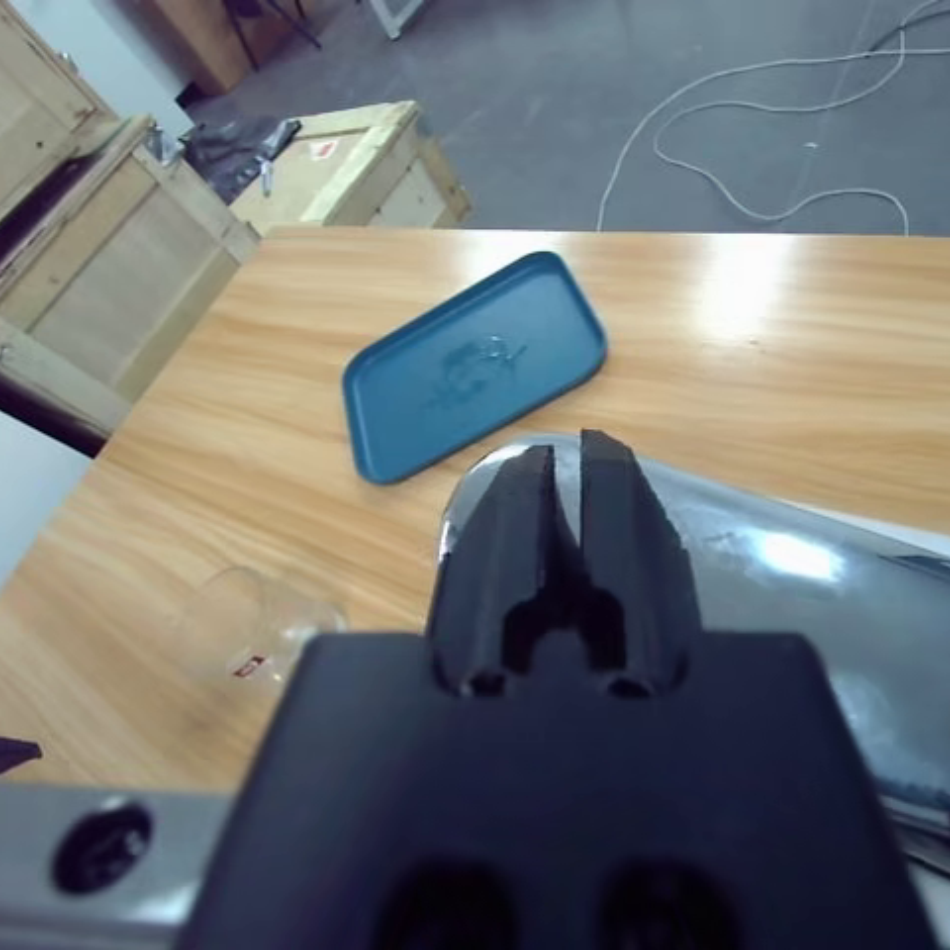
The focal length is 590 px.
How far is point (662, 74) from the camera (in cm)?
200.8
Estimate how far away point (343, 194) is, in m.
1.169
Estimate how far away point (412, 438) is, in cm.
50.2
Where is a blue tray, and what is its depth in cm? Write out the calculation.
Position in the image: (479, 388)
Edge pixels: (348, 436), (587, 300)
Size in the image = √((587 - 348)² + (436 - 300)²) = 275 px
Real size ≈ 24.0 cm
Distance from the camera = focal length × real size / size in the image = 590 × 24.0 / 275 = 51.5 cm
